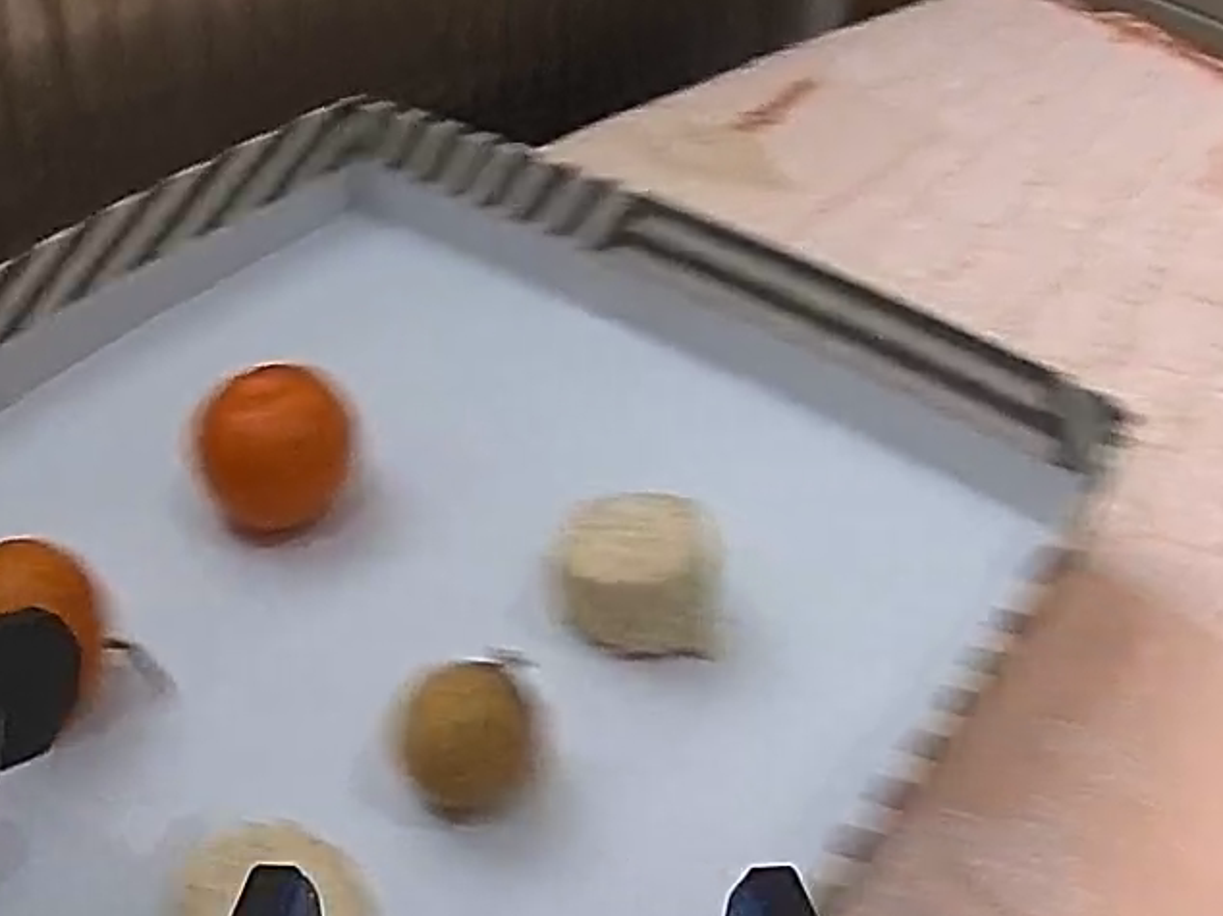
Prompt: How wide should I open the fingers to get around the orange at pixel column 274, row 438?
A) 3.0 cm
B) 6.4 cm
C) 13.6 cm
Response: A

